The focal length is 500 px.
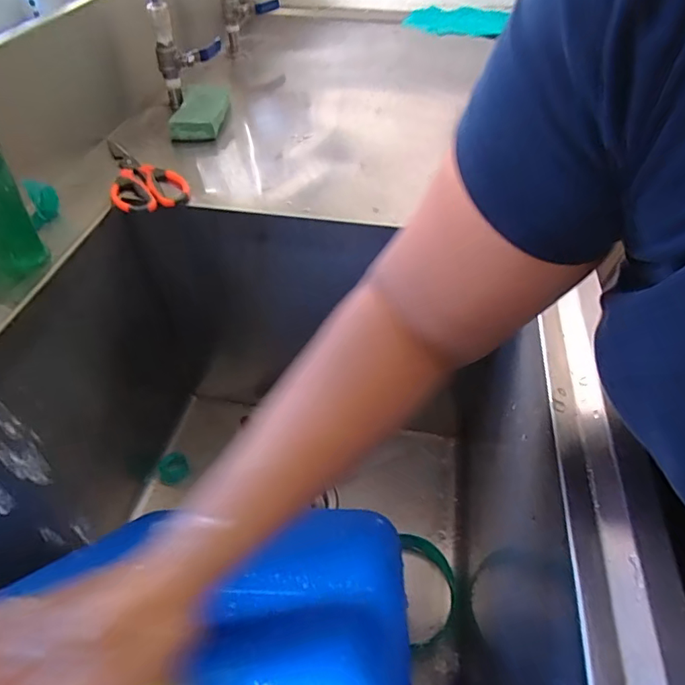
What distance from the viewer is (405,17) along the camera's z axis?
1068mm

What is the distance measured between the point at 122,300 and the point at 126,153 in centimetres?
21.9

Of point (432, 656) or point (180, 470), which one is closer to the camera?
point (432, 656)

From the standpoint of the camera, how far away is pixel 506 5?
1.04m

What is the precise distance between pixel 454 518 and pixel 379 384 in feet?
1.59

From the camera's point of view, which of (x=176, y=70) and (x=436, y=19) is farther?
(x=436, y=19)

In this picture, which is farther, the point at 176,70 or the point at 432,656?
the point at 176,70

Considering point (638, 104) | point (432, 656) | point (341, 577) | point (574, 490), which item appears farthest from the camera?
point (432, 656)

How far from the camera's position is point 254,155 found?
643 millimetres

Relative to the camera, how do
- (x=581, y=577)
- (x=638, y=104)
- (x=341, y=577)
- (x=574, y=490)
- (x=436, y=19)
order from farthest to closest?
(x=436, y=19)
(x=341, y=577)
(x=574, y=490)
(x=581, y=577)
(x=638, y=104)

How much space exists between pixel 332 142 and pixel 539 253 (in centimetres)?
50.3

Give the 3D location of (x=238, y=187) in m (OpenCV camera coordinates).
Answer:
(-0.126, -0.187, 0.597)

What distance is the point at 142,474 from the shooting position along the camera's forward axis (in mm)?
754

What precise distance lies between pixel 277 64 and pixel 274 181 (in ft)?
1.71

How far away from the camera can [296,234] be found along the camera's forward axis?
22.32 inches

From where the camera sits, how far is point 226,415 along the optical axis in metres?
0.81

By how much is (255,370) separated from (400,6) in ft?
2.82

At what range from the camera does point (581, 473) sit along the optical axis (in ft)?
1.10

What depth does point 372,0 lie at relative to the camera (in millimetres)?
1084

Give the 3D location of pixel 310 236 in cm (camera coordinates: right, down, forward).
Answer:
(-3.8, -11.9, 56.3)

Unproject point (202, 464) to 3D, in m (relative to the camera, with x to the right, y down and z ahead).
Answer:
(-0.220, 0.191, 0.769)

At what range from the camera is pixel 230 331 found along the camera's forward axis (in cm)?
86.3

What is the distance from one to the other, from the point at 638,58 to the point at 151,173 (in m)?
0.56
